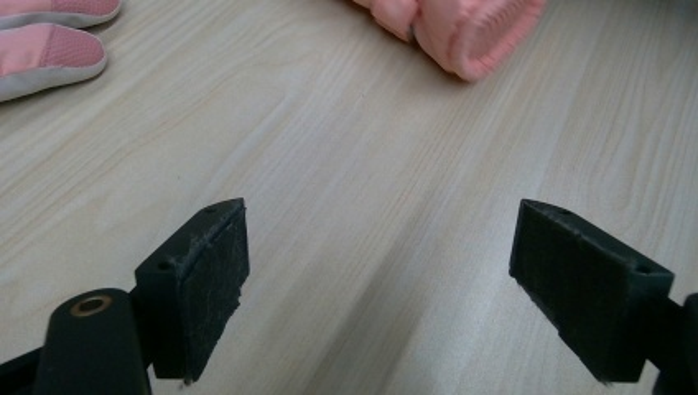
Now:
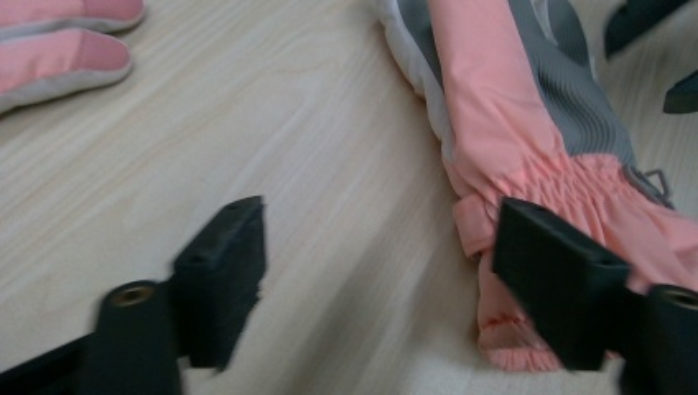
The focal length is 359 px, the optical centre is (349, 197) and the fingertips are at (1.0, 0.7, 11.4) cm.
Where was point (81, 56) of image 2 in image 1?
[51, 52]
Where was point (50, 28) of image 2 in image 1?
[18, 23]
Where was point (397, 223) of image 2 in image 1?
[381, 219]
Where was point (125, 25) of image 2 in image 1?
[100, 19]
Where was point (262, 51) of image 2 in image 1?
[243, 44]
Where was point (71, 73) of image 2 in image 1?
[40, 69]
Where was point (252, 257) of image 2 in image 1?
[229, 262]
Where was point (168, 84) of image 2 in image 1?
[145, 80]
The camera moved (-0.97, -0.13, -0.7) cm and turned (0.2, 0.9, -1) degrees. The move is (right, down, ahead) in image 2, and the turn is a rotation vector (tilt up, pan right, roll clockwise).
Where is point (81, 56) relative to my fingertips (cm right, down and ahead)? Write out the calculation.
Match in image 1: (51, 52)
Lens distortion: small
Corrected for the turn = (51, 52) rotated by (-0.2, -0.9, 1) degrees = (44, 46)
Disparity in x = 44 - 81 = -37 px
Pixels from centre = 44 - 349 = -305 px
Depth = (focal length * move right - pixels from centre * move ahead) / disparity = (359 * (-0.97) - (-305) * (-0.7)) / (-37) = (-348.23 - 213.5) / (-37) = -561.73 / (-37) = 15.2 cm
Right of the camera ~ -11.5 cm
Down from the camera ~ -6.1 cm
From the fingertips = (right, down, depth) - fingertips = (-11.5, -6.1, 15.2) - (1.0, 0.7, 11.4) = (-12.5, -6.8, 3.8) cm
Between the fingers? no
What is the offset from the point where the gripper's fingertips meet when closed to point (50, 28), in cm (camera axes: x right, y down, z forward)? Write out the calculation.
Match in image 1: (18, 23)
Lens distortion: small
Corrected for the turn = (18, 23) rotated by (-0.2, -0.9, 1) degrees = (11, 16)
Disparity in x = 11 - 50 = -39 px
Pixels from centre = 11 - 349 = -338 px
Depth = (focal length * move right - pixels from centre * move ahead) / disparity = (359 * (-0.97) - (-338) * (-0.7)) / (-39) = (-348.23 - 236.6) / (-39) = -584.83 / (-39) = 15.0 cm
Right of the camera = (x - centre x) * depth / focal length = (50 - 349) * 15.0 / 359 = -12.5 cm
Down from the camera = (y - centre y) * depth / focal length = (28 - 197) * 15.0 / 359 = -7.1 cm
From the fingertips = (right, down, depth) - fingertips = (-12.5, -7.1, 15.0) - (1.0, 0.7, 11.4) = (-13.5, -7.8, 3.6) cm
Between the fingers? no
